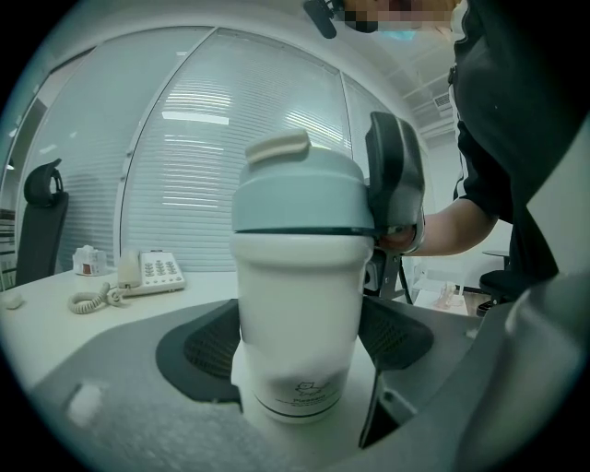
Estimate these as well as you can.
Is the spot at (320, 143) located more distant from the camera compared to the spot at (182, 266)? (Y/N)
Answer: Y
How far is the spot at (223, 192) from the spot at (182, 266)?
Answer: Roughly 32.6 cm.
What's the camera's distance to the spot at (263, 115)?
Answer: Estimated at 54.2 cm.
Let me know the depth of the spot at (235, 287).
Answer: Estimated at 36.3 cm.
